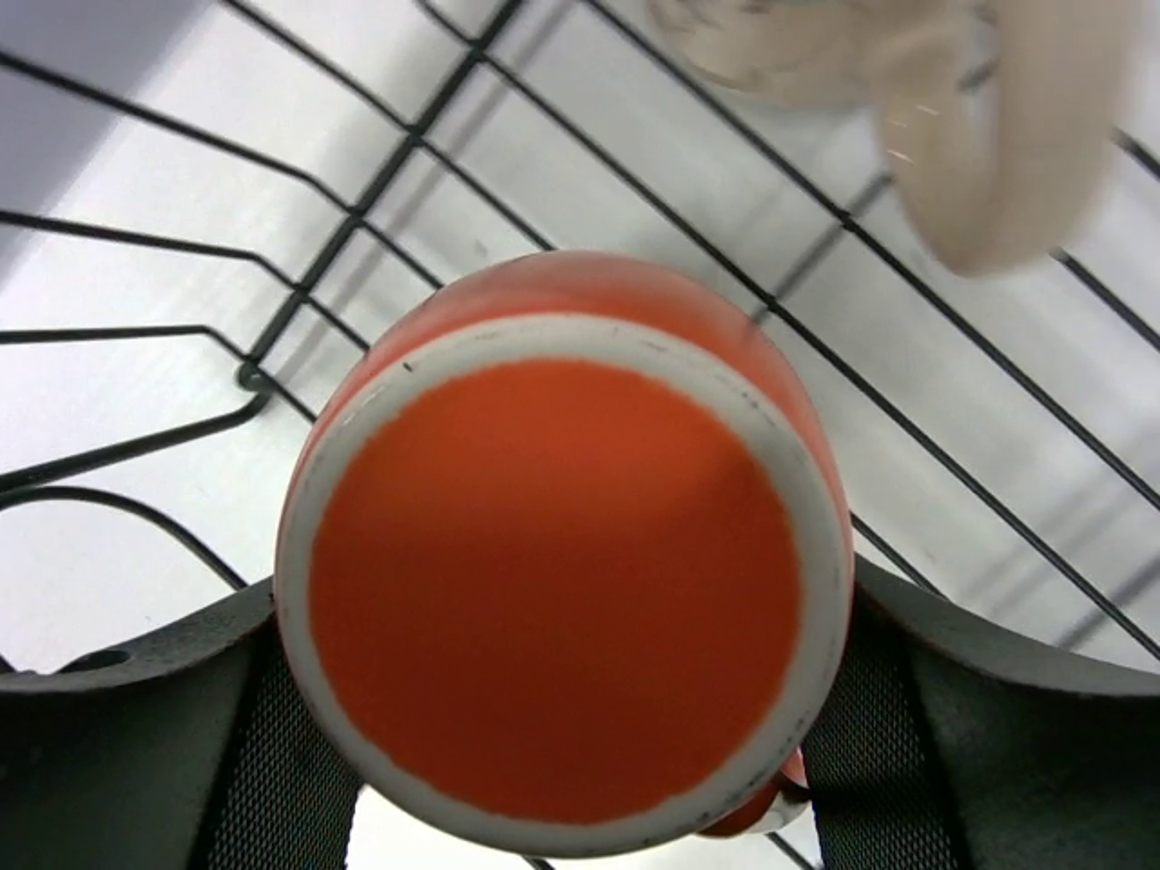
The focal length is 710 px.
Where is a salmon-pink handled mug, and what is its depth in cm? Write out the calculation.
Location: (566, 557)
Edge pixels: (278, 554), (850, 554)
Span in pixels = 850 - 278 = 572 px
Physical span ≈ 6.5 cm
Distance from the camera = focal length * physical span / span in pixels = 710 * 6.5 / 572 = 8.1 cm
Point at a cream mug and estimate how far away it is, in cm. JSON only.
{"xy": [1044, 109], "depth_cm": 10.3}
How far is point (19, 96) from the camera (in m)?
0.221
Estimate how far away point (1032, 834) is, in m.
0.063
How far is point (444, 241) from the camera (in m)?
0.206
